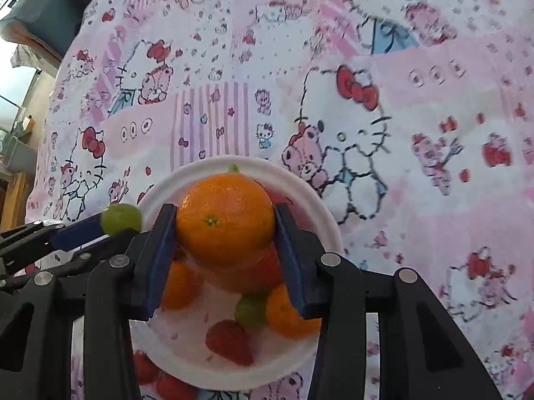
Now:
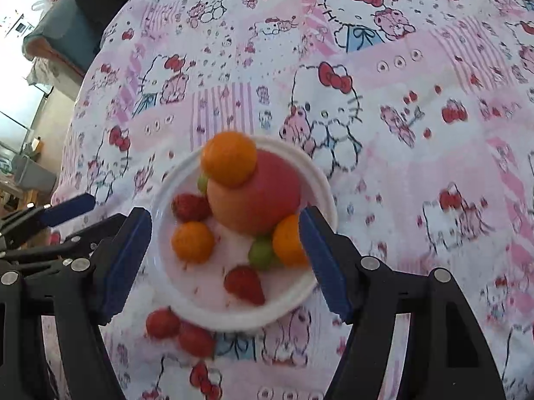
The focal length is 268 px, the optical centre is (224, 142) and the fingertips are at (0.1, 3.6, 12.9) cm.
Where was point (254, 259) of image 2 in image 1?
[241, 317]
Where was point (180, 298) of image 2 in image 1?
[156, 343]
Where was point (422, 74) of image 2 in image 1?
[464, 95]
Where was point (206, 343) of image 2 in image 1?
[186, 394]
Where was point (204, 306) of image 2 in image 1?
[183, 355]
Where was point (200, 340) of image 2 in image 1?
[180, 391]
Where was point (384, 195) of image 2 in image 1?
[407, 254]
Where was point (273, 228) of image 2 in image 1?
[266, 293]
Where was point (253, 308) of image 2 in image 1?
[238, 367]
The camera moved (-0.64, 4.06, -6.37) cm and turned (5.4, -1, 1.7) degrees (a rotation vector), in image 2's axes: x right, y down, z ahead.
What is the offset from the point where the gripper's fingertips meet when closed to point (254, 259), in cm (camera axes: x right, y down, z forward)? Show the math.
In image 1: (241, 317)
Lens distortion: too large to triangulate
Depth by eye ≈ 21.3 cm
Right of the camera ≈ 2.6 cm
Down from the camera ≈ 10.0 cm
Offset = (right, down, depth) - fingertips = (2.6, 10.0, 21.3) - (0.1, 3.6, 12.9) = (2.5, 6.4, 8.4) cm
Between the fingers? no
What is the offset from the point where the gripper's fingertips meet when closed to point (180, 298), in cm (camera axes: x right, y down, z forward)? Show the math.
In image 1: (156, 343)
Lens distortion: too large to triangulate
Depth by eye ≈ 22.3 cm
Right of the camera ≈ -4.3 cm
Down from the camera ≈ 15.0 cm
Offset = (right, down, depth) - fingertips = (-4.3, 15.0, 22.3) - (0.1, 3.6, 12.9) = (-4.4, 11.4, 9.4) cm
Between the fingers? no
